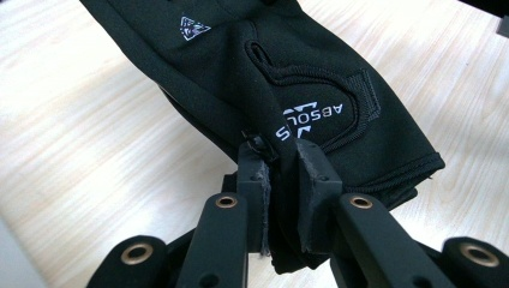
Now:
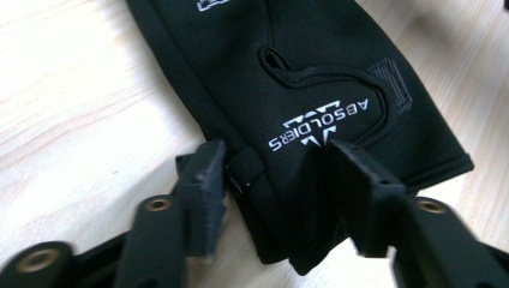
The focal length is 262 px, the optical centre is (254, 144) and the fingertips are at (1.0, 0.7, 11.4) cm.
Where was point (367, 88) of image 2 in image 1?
[343, 93]
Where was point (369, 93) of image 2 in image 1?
[343, 98]
